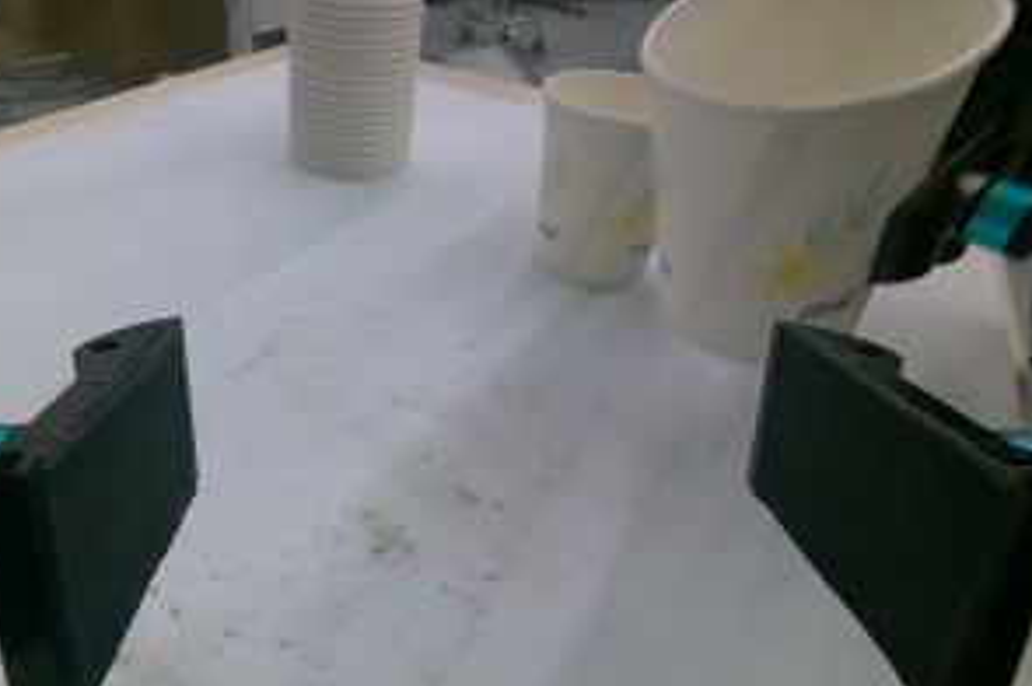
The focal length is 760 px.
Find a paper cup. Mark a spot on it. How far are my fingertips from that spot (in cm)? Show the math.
Where the fingertips would meet: at (470, 406), depth ≈ 11.4 cm
Paper cup: at (816, 54), depth ≈ 18.5 cm
Forward = object depth - fingertip depth = 18.5 - 11.4 = 7.1 cm
Right of the fingertips ≈ 9.1 cm
Down from the fingertips ≈ -8.2 cm
Distance = sqrt(forward^2 + right^2 + down^2) = sqrt(7.1^2 + 9.1^2 + (-8.2)^2) = 14.2 cm
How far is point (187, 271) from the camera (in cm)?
33.4
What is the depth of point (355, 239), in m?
0.371
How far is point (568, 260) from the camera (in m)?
0.347
